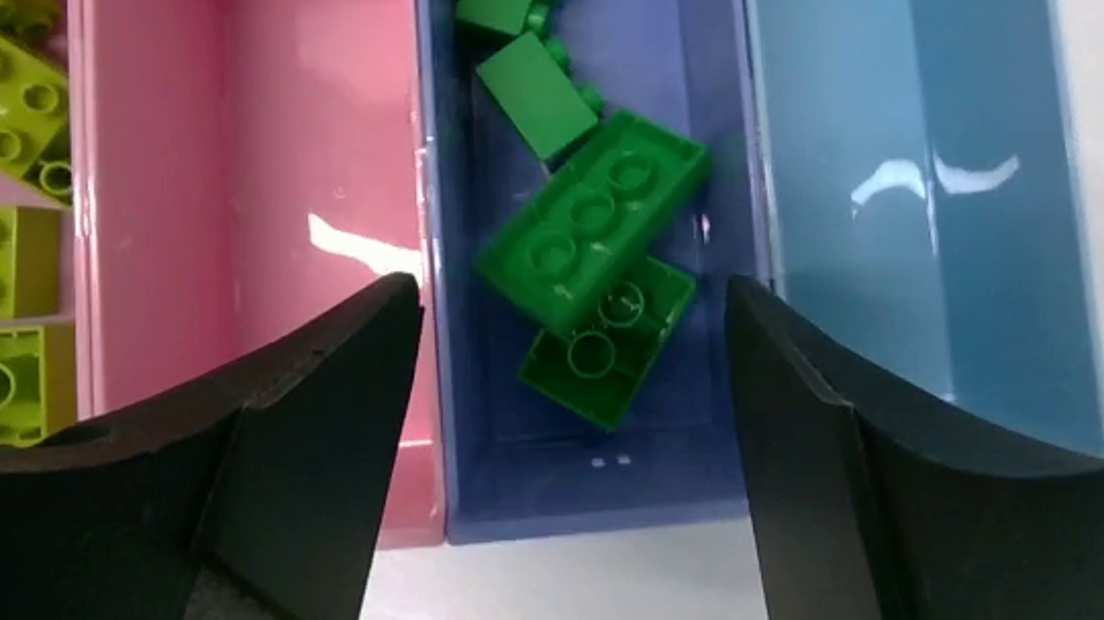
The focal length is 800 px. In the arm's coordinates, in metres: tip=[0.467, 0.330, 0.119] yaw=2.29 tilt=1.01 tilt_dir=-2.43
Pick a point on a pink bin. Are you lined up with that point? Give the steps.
Pink bin: at (247, 60)
Where the gripper would land if lowered vertically: (576, 297)
Gap right in the image ≈ -0.101 m
Gap up in the image ≈ 0.071 m
Image right, in the arm's axes = (cos(yaw), sin(yaw)) = (cos(2.29), sin(2.29)) = (-0.659, 0.752)
Image up, in the arm's axes = (-sin(yaw), cos(yaw)) = (-0.752, -0.659)
Move = gap right · image right + gap up · image up = -0.101 · (-0.659, 0.752) + 0.071 · (-0.752, -0.659) = (0.013, -0.123) m
Goal = tip + move = (0.467, 0.330) + (0.013, -0.123) = (0.480, 0.207) m
Length of the move = √(0.013² + (-0.123)²) = 0.124 m
Lined up (within 0.02 m)? 0.124 ≥ 0.02, so no
